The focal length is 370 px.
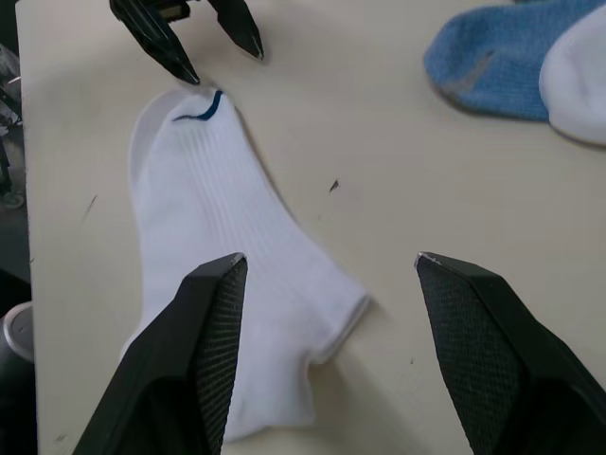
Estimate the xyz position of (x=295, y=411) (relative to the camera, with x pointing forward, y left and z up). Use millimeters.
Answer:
(133, 2, -66)

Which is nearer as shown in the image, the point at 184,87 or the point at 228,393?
the point at 228,393

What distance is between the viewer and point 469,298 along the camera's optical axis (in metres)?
0.074

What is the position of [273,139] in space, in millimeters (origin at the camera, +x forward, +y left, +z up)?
(220, 17, 52)

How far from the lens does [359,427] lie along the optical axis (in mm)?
127

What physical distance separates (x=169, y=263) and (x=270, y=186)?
0.213 ft

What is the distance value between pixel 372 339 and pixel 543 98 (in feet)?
0.502

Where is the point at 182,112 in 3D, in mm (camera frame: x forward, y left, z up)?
(252, 82, 78)

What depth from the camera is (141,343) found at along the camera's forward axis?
6.5 cm

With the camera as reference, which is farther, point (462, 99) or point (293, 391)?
point (462, 99)

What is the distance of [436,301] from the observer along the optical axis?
9.3cm

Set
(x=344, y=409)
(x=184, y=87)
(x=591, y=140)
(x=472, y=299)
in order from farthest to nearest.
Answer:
(x=184, y=87), (x=591, y=140), (x=344, y=409), (x=472, y=299)

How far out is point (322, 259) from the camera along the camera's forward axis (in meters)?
0.165

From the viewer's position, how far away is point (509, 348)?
0.061 metres

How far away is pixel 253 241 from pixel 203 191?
50 mm

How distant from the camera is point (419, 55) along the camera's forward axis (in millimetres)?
237

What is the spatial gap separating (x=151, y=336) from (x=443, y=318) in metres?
0.065

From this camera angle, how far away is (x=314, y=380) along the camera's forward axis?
5.51 inches

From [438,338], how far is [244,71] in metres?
0.238

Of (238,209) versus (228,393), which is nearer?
(228,393)

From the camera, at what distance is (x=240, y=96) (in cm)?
25.1

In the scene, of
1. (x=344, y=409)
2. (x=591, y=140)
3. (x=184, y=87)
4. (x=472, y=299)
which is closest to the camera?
(x=472, y=299)

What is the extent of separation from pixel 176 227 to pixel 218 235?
0.028 meters
